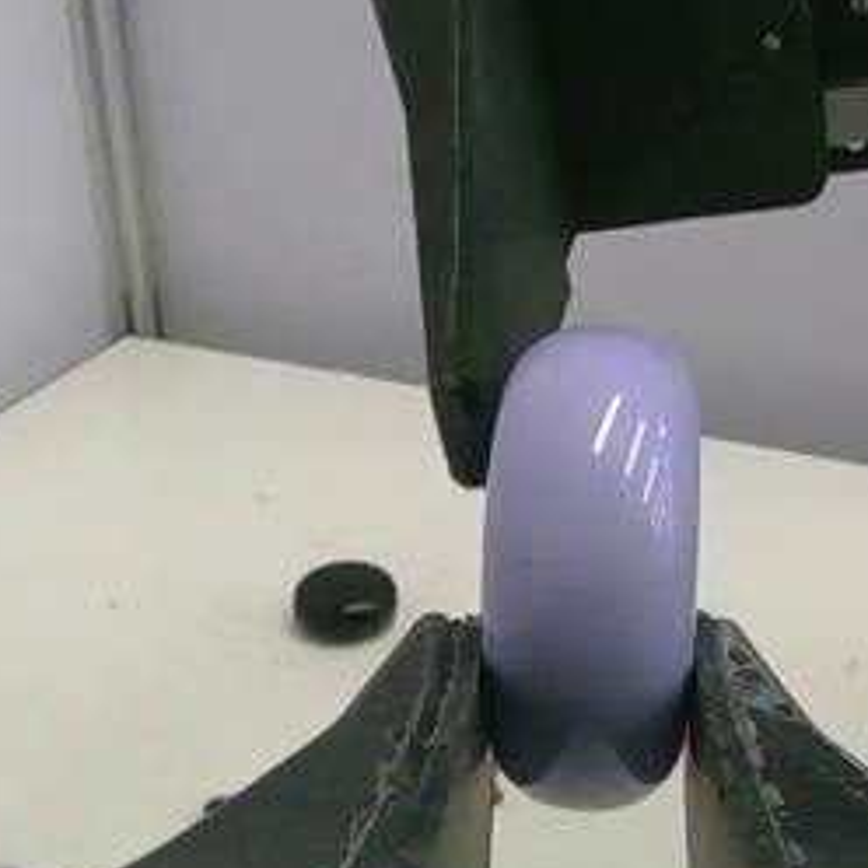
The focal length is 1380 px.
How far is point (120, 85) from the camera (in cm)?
90.4
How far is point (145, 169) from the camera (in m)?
0.938
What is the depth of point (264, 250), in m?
0.938
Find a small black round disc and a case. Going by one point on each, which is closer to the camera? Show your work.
Small black round disc: pixel (344, 593), depth ≈ 64.6 cm
Case: pixel (589, 523), depth ≈ 12.2 cm
Compare the depths: 12.2 < 64.6
Answer: case
